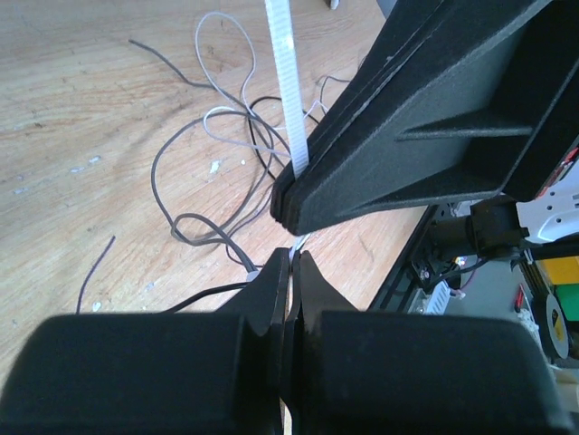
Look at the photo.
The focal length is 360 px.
Is it the surface at (333, 271) or the surface at (12, 274) that's farther from the camera?
surface at (333, 271)
how much behind the surface at (42, 281) is the surface at (522, 238)
In cm, please. Leave out the unit.
22
the depth at the surface at (205, 149)? In cm, please. Leave out the unit.
34
From the camera, how far is the surface at (404, 179)? In cm, please. Leave out the unit.
11
At what distance from the camera does the surface at (423, 140) appear? In cm, please. Leave out the unit.
10
